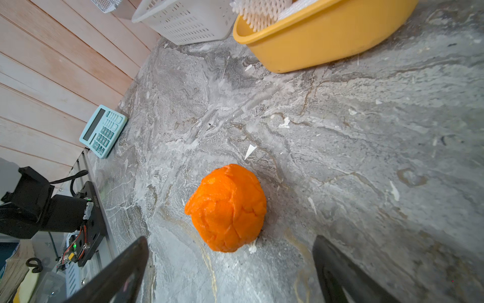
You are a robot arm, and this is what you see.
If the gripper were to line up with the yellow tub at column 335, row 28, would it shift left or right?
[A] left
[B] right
B
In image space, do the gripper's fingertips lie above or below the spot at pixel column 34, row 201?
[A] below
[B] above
A
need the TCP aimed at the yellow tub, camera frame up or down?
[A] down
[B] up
B
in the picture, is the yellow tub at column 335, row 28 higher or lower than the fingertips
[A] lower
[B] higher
B
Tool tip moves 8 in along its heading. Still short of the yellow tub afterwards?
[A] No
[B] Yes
A
